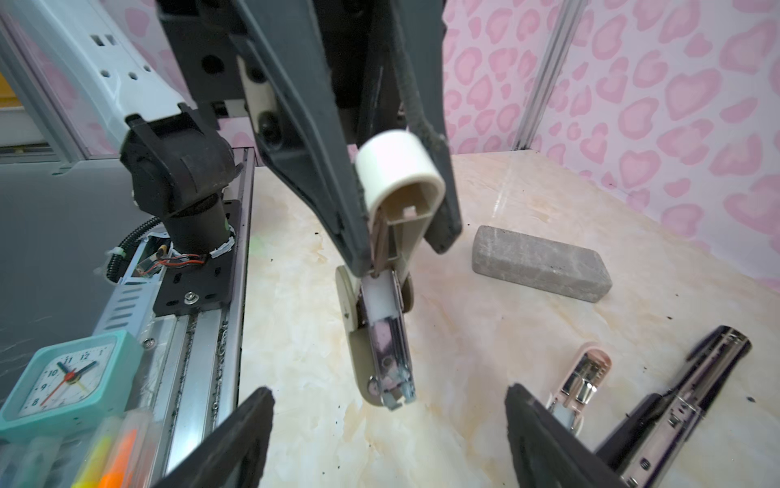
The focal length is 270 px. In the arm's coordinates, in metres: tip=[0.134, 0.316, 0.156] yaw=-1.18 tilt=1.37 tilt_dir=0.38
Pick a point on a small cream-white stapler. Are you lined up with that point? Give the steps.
Small cream-white stapler: at (386, 334)
Going straight down, the gripper lands: below the image
Error right in the image ≈ 0.001 m
Error up in the image ≈ 0.022 m
Image right, in the arm's axes = (cos(yaw), sin(yaw)) = (cos(-1.18), sin(-1.18)) = (0.381, -0.925)
Image up, in the arm's axes = (-sin(yaw), cos(yaw)) = (0.925, 0.381)
Move = error right · image right + error up · image up = 0.001 · (0.381, -0.925) + 0.022 · (0.925, 0.381) = (0.021, 0.007) m
Target = tip + move = (0.134, 0.316) + (0.021, 0.007) = (0.155, 0.323) m
Length of the move = √(0.021² + 0.007²) = 0.022 m
Lined up (within 0.02 m)? 0.022 ≥ 0.02, so no
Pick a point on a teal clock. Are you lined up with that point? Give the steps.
Teal clock: at (63, 380)
Going straight down, the gripper lands: below the image
Error right in the image ≈ -0.236 m
Error up in the image ≈ 0.062 m
Image right, in the arm's axes = (cos(yaw), sin(yaw)) = (cos(-1.18), sin(-1.18)) = (0.381, -0.925)
Image up, in the arm's axes = (-sin(yaw), cos(yaw)) = (0.925, 0.381)
Move = error right · image right + error up · image up = -0.236 · (0.381, -0.925) + 0.062 · (0.925, 0.381) = (-0.033, 0.242) m
Target = tip + move = (0.134, 0.316) + (-0.033, 0.242) = (0.101, 0.558) m
Length of the move = √((-0.033)² + 0.242²) = 0.244 m
Lined up (within 0.02 m)? 0.244 ≥ 0.02, so no
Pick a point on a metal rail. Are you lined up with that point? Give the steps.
Metal rail: at (198, 347)
Going straight down, the gripper lands: below the image
Error right in the image ≈ -0.173 m
Error up in the image ≈ 0.109 m
Image right, in the arm's axes = (cos(yaw), sin(yaw)) = (cos(-1.18), sin(-1.18)) = (0.381, -0.925)
Image up, in the arm's axes = (-sin(yaw), cos(yaw)) = (0.925, 0.381)
Move = error right · image right + error up · image up = -0.173 · (0.381, -0.925) + 0.109 · (0.925, 0.381) = (0.035, 0.202) m
Target = tip + move = (0.134, 0.316) + (0.035, 0.202) = (0.169, 0.518) m
Length of the move = √(0.035² + 0.202²) = 0.205 m
Lined up (within 0.02 m)? 0.205 ≥ 0.02, so no
